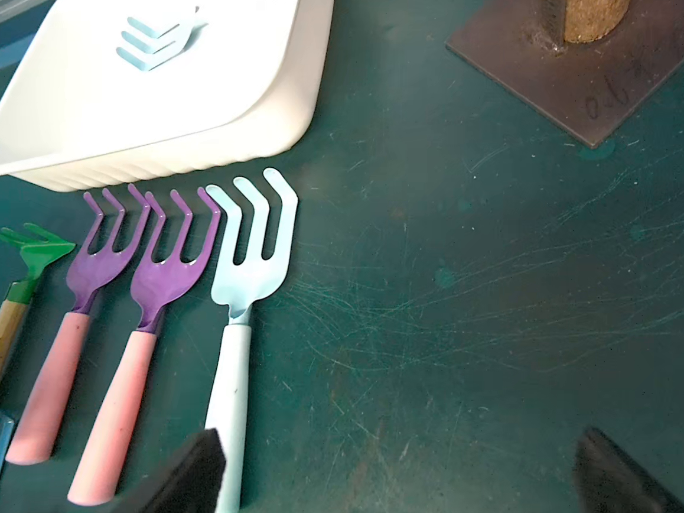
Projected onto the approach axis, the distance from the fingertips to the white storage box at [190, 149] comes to twenty-four centimetres.
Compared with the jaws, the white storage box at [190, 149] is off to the left.
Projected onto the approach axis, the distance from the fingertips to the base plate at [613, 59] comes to twenty-two centimetres.
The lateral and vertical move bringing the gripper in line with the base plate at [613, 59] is fifteen centimetres right and seven centimetres up.
